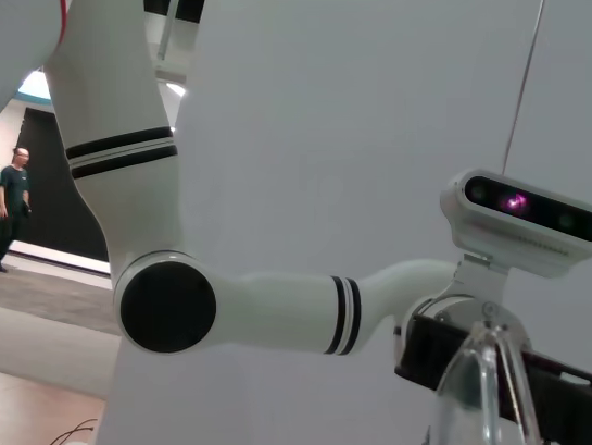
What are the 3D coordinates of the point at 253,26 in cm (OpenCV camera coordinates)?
(-5.0, -23.1, 77.9)

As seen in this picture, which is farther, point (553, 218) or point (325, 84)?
point (325, 84)

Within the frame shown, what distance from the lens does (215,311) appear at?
0.403 meters

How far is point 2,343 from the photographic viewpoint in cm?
320.5

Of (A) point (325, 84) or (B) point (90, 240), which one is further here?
(B) point (90, 240)

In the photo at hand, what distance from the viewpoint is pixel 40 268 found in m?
3.735

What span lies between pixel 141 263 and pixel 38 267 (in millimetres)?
3618

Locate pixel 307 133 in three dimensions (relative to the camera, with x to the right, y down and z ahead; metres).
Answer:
(0.014, -0.105, 0.770)

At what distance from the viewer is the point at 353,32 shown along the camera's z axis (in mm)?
763

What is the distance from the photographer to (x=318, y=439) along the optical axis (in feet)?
2.462

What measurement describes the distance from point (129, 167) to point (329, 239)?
16.04 inches

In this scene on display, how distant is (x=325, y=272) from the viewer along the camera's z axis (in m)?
0.765

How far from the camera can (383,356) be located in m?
0.740

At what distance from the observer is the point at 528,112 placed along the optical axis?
2.418ft

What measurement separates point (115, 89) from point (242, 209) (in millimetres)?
404

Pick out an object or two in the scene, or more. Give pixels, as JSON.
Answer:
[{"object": "clear glasses", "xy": [483, 396]}]

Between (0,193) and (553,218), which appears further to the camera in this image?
(0,193)

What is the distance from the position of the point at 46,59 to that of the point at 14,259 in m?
3.726
